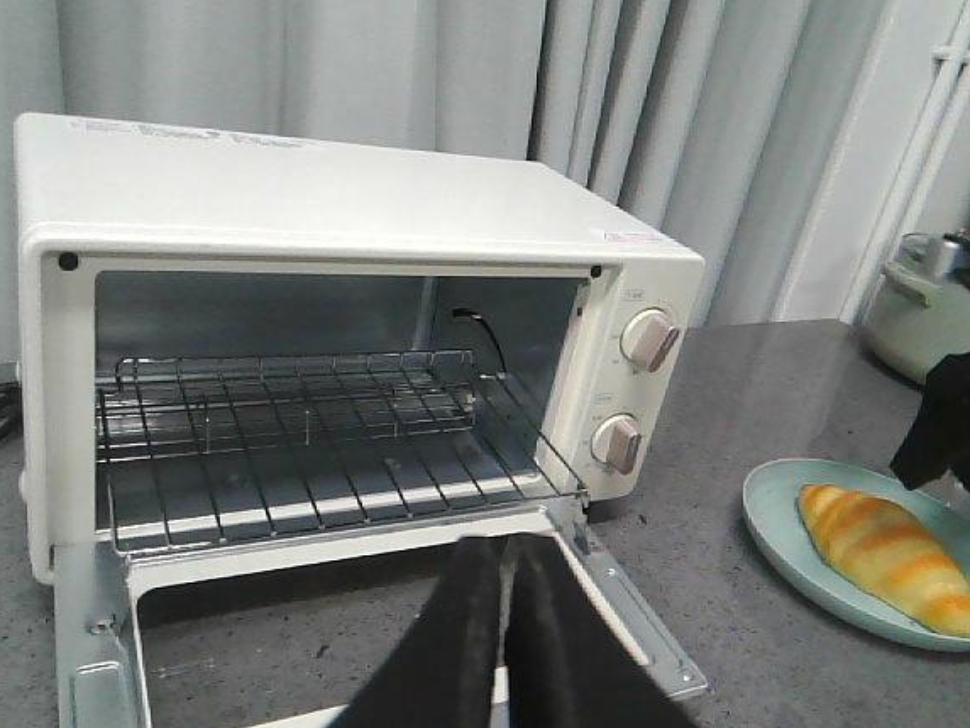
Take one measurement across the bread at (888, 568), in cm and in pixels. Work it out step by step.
Physical size ≈ 5.9 cm
Endpoints: (872, 593), (918, 524)
Size in pixels = √((918 - 872)² + (593 - 524)²) = 83 px
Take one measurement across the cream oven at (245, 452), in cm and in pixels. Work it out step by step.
Physical size ≈ 33.7 cm
Endpoints: (26, 456), (645, 447)
Size in pixels = √((645 - 26)² + (456 - 447)²) = 619 px
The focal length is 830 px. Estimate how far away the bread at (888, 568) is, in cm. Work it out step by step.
Depth = focal length · physical size / size in pixels = 830 · 5.9 / 83 = 59.0 cm
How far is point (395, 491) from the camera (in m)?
0.500
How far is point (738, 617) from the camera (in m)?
0.512
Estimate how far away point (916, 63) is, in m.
0.994
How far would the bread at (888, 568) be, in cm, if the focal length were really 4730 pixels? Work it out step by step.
Depth = focal length · physical size / size in pixels = 4730 · 5.9 / 83 = 336.2 cm
